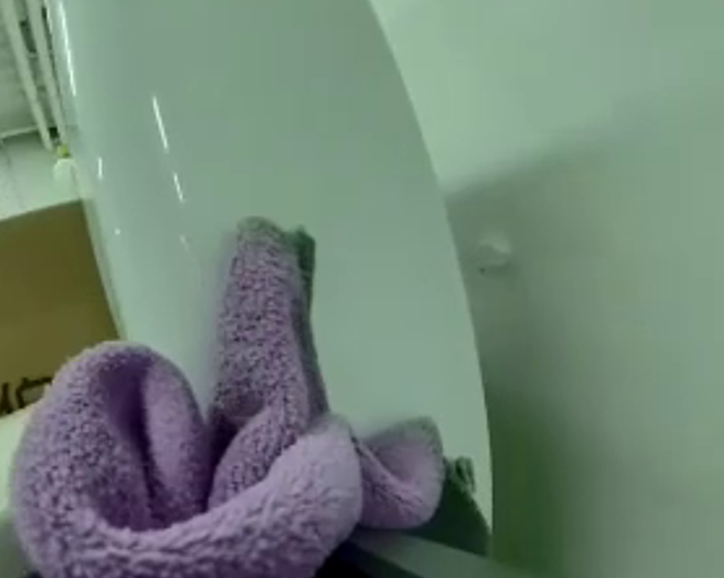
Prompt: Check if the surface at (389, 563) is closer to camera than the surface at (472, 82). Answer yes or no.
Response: yes

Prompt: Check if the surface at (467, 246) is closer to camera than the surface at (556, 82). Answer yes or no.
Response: no

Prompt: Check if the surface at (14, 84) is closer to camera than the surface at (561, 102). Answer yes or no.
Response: no

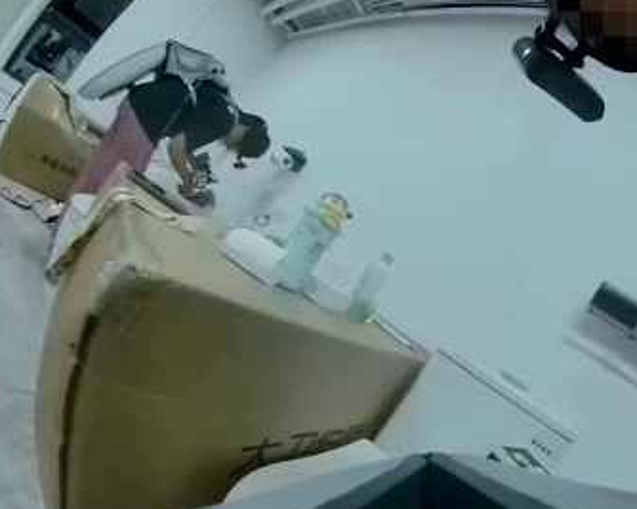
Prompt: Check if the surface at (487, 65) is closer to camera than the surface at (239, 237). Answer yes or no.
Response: no

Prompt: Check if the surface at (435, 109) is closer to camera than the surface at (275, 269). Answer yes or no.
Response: no

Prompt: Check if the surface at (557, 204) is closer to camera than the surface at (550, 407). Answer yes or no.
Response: no

